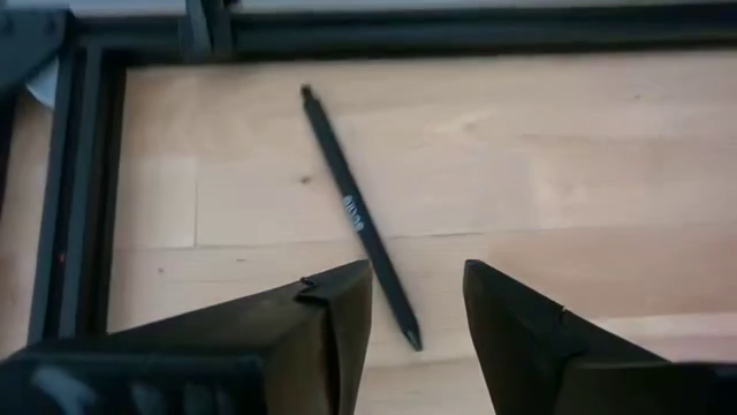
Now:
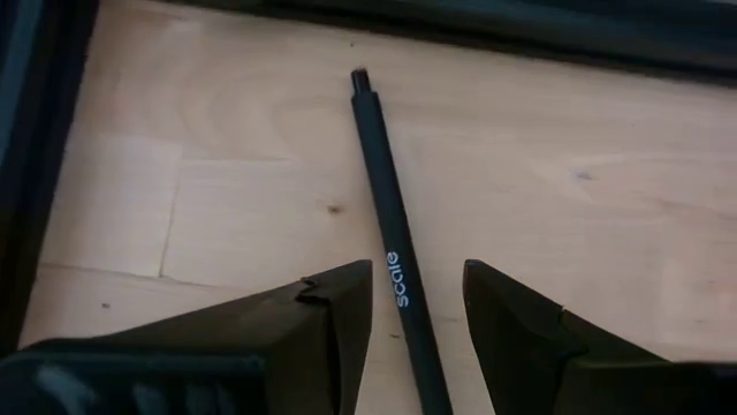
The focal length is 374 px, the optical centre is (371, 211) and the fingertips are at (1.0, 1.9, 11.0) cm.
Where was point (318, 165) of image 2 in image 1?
[288, 153]
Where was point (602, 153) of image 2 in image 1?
[480, 111]
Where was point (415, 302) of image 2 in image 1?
[368, 227]
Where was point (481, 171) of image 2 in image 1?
[400, 136]
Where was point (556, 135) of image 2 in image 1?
[446, 104]
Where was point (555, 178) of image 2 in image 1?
[452, 132]
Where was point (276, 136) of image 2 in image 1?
[258, 139]
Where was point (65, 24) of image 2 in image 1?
[109, 96]
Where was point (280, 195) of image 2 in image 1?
[266, 178]
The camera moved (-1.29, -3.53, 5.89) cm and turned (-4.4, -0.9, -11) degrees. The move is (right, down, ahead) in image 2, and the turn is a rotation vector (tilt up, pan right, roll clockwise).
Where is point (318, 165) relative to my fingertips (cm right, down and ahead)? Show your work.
Same point in image 1: (288, 153)
Lens distortion: small
Corrected for the turn = (288, 153) rotated by (4.4, 0.9, 11) degrees = (308, 109)
Disparity in y = 109 − 165 = -56 px
Pixels from centre = 109 − 211 = -102 px
Depth = (focal length × move down − pixels from centre × move ahead) / disparity = (374 × (-3.53) − (-102) × 5.89) / (-56) = (-1320.22 − (-600.78)) / (-56) = -719.44 / (-56) = 12.8 cm
Right of the camera = (x − centre x) × depth / focal length = (318 − 371) × 12.8 / 374 = -1.8 cm
Down from the camera = (y − centre y) × depth / focal length = (165 − 211) × 12.8 / 374 = -1.6 cm
From the fingertips = (right, down, depth) − fingertips = (-1.8, -1.6, 12.8) − (1.0, 1.9, 11.0) = (-2.8, -3.5, 1.8) cm
Is that point where the fingertips would close? no
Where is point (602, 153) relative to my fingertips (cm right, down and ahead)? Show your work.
Same point in image 1: (480, 111)
Lens distortion: small
Corrected for the turn = (480, 111) rotated by (4.4, 0.9, 11) degrees = (509, 103)
Disparity in x = 509 − 602 = -93 px
Pixels from centre = 509 − 371 = 138 px
Depth = (focal length × move right − pixels from centre × move ahead) / disparity = (374 × (-1.29) − 138 × 5.89) / (-93) = (-482.46 − 812.82) / (-93) = -1295.28 / (-93) = 13.9 cm
Right of the camera ≈ 8.7 cm
Down from the camera ≈ -2.2 cm
From the fingertips = (right, down, depth) − fingertips = (8.7, -2.2, 13.9) − (1.0, 1.9, 11.0) = (7.7, -4.1, 2.9) cm
Is that point where the fingertips would close? no
